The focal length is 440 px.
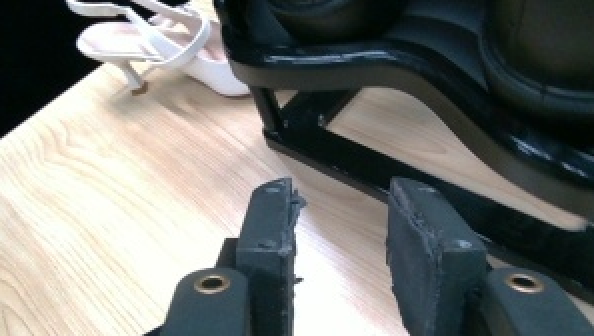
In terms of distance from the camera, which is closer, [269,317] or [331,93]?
[269,317]

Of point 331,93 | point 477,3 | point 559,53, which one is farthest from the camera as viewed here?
point 331,93

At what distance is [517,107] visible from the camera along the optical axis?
163 mm

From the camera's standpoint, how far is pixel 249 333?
60mm

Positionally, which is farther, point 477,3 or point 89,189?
point 89,189

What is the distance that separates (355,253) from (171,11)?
0.933ft

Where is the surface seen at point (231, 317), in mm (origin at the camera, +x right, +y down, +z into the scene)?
(-9, 21, 61)

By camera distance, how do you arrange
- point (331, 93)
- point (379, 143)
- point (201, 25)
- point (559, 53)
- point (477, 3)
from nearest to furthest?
point (559, 53)
point (477, 3)
point (379, 143)
point (331, 93)
point (201, 25)

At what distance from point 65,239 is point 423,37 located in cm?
30.7

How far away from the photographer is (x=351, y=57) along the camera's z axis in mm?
220

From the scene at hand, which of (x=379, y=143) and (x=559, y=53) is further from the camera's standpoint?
(x=379, y=143)

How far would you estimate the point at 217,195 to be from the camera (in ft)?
1.103

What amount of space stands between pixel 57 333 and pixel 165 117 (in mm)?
209

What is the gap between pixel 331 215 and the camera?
0.296 metres

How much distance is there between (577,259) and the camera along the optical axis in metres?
0.222

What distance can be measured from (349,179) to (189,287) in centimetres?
24.0

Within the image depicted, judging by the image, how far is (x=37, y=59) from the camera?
58.3 centimetres

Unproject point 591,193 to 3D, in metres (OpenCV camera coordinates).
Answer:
(0.103, 0.009, 0.148)

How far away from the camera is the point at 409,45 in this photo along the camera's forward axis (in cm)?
20.9

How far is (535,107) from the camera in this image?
0.157 meters

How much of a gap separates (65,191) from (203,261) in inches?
6.77

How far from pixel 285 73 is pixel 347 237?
0.113m

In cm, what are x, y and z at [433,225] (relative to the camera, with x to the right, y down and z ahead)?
(2.5, 1.1, 7.9)
